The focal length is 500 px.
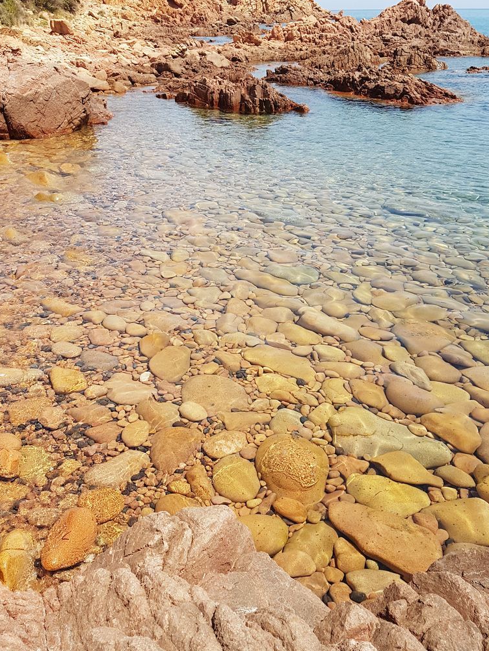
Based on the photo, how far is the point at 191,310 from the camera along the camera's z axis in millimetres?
5607

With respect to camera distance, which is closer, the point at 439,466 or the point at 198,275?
the point at 439,466

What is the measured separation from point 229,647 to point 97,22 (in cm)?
4963

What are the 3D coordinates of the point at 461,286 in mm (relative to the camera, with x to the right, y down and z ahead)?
(2710, -496, 6296)

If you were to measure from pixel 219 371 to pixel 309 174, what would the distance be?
7886mm

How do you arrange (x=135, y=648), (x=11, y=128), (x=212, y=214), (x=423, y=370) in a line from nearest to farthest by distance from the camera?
(x=135, y=648), (x=423, y=370), (x=212, y=214), (x=11, y=128)

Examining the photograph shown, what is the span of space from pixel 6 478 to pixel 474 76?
34945mm

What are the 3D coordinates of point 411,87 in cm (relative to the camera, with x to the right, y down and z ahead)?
(734, -1046, 2175)

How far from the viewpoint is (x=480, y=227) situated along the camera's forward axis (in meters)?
8.28

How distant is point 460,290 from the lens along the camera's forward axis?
243 inches

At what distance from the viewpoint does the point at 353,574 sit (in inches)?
116

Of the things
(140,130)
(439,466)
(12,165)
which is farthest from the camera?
(140,130)

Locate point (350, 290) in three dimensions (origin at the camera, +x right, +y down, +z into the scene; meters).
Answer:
(1.29, -0.43, 6.15)

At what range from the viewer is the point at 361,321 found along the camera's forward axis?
18.0 feet

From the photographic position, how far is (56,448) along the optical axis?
3683 mm

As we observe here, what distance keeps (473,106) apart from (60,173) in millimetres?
18103

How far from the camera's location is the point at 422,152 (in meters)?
13.5

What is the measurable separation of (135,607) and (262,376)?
111 inches

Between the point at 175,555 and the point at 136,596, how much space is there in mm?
342

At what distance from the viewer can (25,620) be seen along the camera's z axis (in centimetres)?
193

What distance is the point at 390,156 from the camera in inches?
516

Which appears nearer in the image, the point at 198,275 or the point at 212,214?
the point at 198,275
